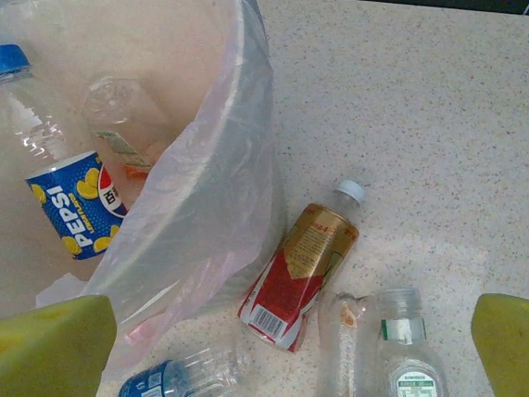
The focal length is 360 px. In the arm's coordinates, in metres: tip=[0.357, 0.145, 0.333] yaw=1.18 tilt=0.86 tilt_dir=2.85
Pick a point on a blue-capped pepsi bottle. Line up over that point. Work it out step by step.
Blue-capped pepsi bottle: pixel (35, 121)
Spot straight below the gripper: (325, 324)
Gap right in the picture ≈ -0.207 m
Gap up in the picture ≈ 0.144 m
Picture right, in the arm's axes = (cos(yaw), sin(yaw)) = (cos(1.18), sin(1.18)) = (0.381, 0.925)
Picture up, in the arm's axes = (-sin(yaw), cos(yaw)) = (-0.925, 0.381)
Move = gap right × picture right + gap up × picture up = -0.207 × (0.381, 0.925) + 0.144 × (-0.925, 0.381) = (-0.212, -0.137) m
Goal = tip + move = (0.357, 0.145) + (-0.212, -0.137) = (0.145, 0.008) m
Distance to move = √((-0.212)² + (-0.137)²) = 0.252 m
Already lined up (within 0.02 m)? 0.252 ≥ 0.02, so no
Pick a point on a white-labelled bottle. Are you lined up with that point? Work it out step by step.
White-labelled bottle: pixel (411, 369)
Spot straight below the gripper: (325, 324)
Gap right in the picture ≈ 0.074 m
Gap up in the picture ≈ -0.038 m
Picture right, in the arm's axes = (cos(yaw), sin(yaw)) = (cos(1.18), sin(1.18)) = (0.381, 0.925)
Picture up, in the arm's axes = (-sin(yaw), cos(yaw)) = (-0.925, 0.381)
Move = gap right × picture right + gap up × picture up = 0.074 × (0.381, 0.925) + (-0.038) × (-0.925, 0.381) = (0.063, 0.054) m
Goal = tip + move = (0.357, 0.145) + (0.063, 0.054) = (0.420, 0.199) m
Distance to move = √(0.063² + 0.054²) = 0.083 m
Lined up (within 0.02 m)? 0.083 ≥ 0.02, so no
